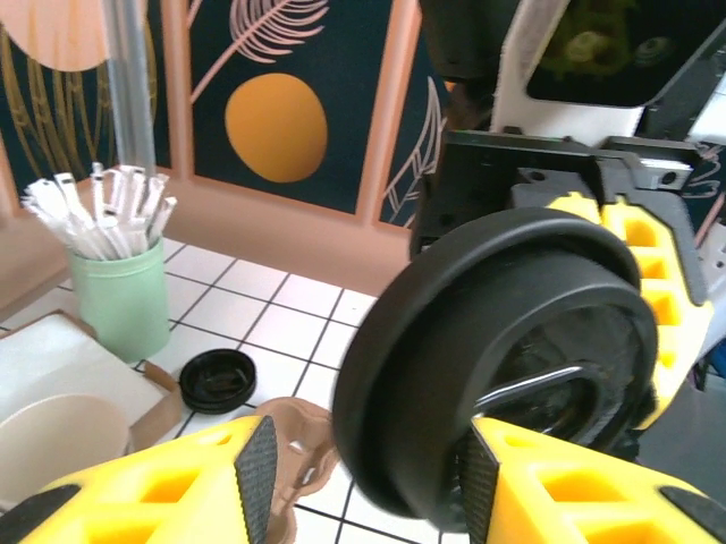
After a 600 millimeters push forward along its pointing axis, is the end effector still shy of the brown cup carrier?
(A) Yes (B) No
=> (B) No
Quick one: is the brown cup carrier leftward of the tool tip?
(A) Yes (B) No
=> (A) Yes
